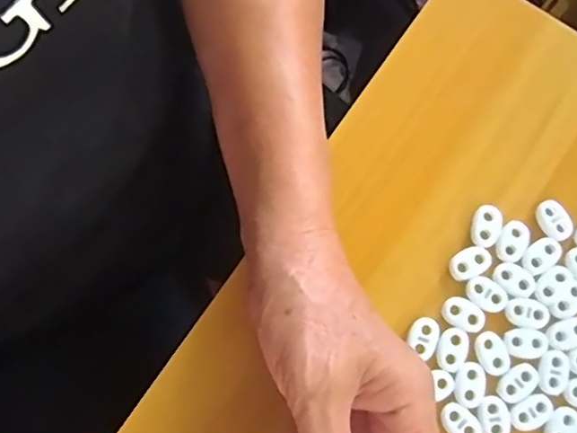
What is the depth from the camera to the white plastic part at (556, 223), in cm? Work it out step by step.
Edge pixels: (541, 202), (566, 239)
Real span parallel to the image plane ≈ 2.4 cm
Apparent span = √((566 - 541)² + (239 - 202)²) = 45 px
Focal length ≈ 570 px
Distance = focal length · real span / apparent span = 570 · 2.4 / 45 = 30.4 cm
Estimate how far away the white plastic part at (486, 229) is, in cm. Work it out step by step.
Edge pixels: (486, 204), (486, 248)
Real span parallel to the image plane ≈ 2.3 cm
Apparent span = 248 - 204 = 44 px
Distance = focal length · real span / apparent span = 570 · 2.3 / 44 = 29.8 cm
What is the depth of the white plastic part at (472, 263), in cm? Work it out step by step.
Edge pixels: (449, 272), (490, 254)
Real span parallel to the image plane ≈ 2.4 cm
Apparent span = √((490 - 449)² + (272 - 254)²) = 45 px
Distance = focal length · real span / apparent span = 570 · 2.4 / 45 = 30.4 cm
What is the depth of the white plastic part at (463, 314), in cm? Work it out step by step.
Edge pixels: (442, 306), (485, 323)
Real span parallel to the image plane ≈ 2.4 cm
Apparent span = √((485 - 442)² + (323 - 306)²) = 46 px
Distance = focal length · real span / apparent span = 570 · 2.4 / 46 = 29.7 cm
